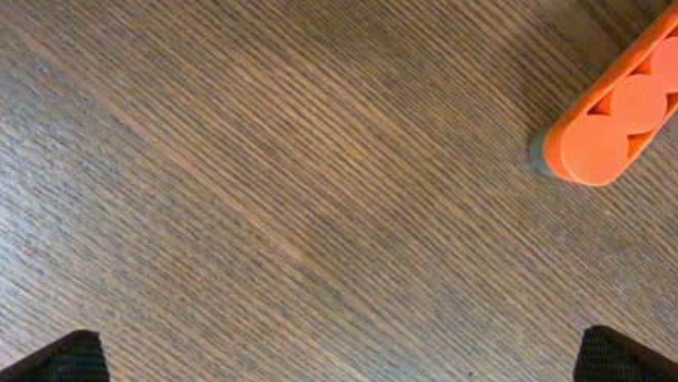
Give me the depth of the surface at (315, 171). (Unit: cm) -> 14.3
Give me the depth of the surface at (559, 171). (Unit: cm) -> 13.0
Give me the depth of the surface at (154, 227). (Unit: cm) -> 14.2
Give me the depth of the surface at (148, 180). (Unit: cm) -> 14.0
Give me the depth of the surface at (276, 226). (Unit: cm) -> 14.4
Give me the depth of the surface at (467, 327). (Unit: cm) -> 15.1
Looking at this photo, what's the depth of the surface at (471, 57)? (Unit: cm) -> 14.2
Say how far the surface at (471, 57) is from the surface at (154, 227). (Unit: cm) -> 10.3
